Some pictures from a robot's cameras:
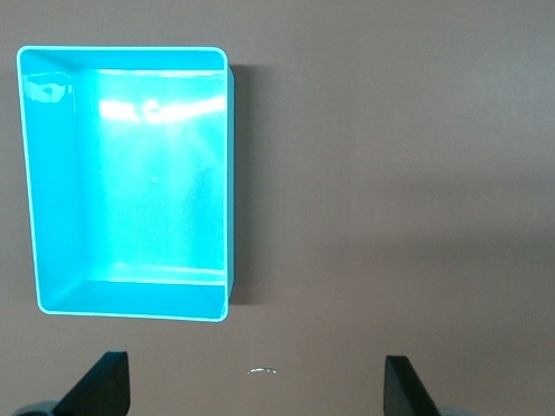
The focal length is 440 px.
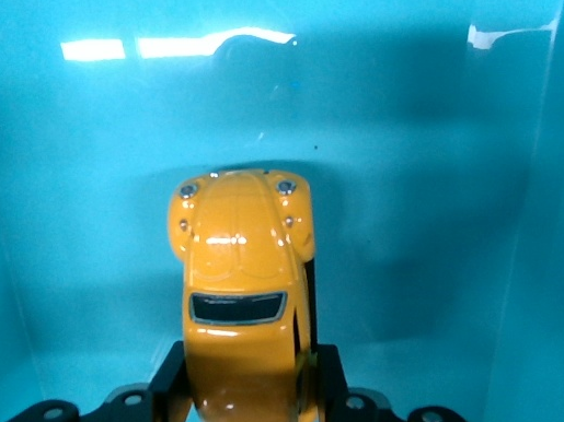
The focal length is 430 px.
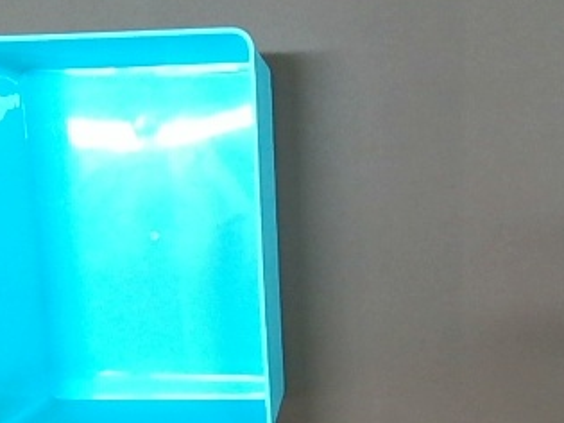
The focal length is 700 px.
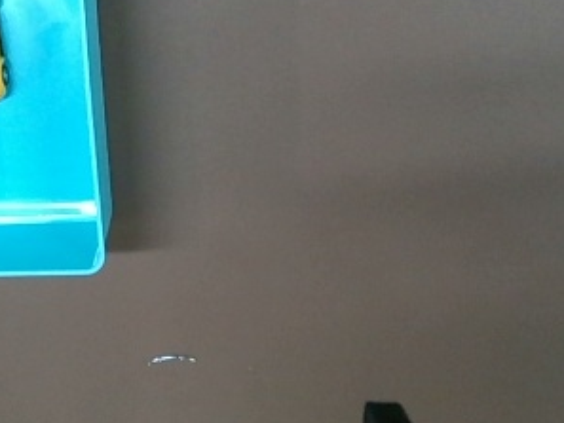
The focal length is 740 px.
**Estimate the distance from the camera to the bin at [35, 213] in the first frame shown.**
Roughly 52.5 centimetres.

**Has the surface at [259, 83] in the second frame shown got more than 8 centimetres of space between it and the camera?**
yes

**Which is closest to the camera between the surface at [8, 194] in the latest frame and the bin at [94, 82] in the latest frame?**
The bin at [94, 82] in the latest frame is closer to the camera.

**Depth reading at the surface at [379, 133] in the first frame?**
Somewhere near 57.8 centimetres.

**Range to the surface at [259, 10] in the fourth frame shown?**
58.4 centimetres from the camera.

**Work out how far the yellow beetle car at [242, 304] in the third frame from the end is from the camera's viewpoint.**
12.8 centimetres or so.

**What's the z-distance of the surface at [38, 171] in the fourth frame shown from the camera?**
About 60.9 centimetres.

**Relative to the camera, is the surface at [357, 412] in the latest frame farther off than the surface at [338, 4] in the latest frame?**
yes

